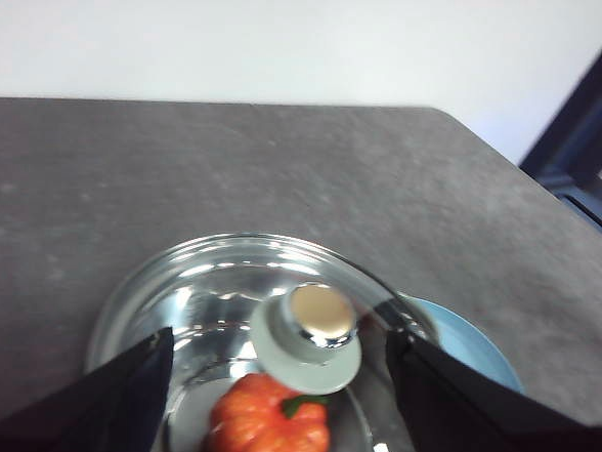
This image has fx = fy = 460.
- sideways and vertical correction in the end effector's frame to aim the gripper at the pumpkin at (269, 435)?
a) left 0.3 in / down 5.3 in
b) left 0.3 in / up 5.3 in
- a)
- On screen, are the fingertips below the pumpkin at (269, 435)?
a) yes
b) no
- b)
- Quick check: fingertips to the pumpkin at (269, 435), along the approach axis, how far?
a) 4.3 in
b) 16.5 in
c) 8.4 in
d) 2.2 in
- a)
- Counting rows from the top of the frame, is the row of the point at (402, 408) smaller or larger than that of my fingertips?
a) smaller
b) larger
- b)
